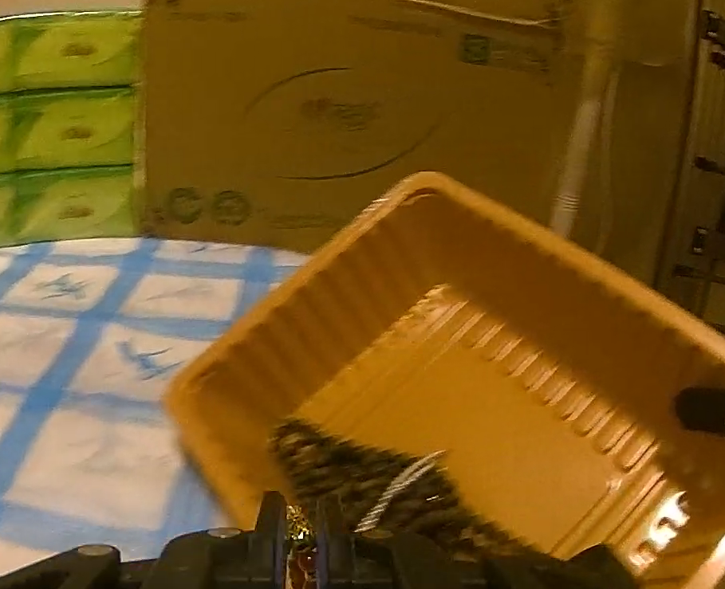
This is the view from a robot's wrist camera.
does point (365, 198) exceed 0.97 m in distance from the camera no
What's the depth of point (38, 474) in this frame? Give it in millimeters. I'd estimate 285 mm.
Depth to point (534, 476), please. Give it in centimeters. About 28.2 cm.
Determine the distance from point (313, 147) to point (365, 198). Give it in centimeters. About 7.1 cm apart.
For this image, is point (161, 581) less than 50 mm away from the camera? no
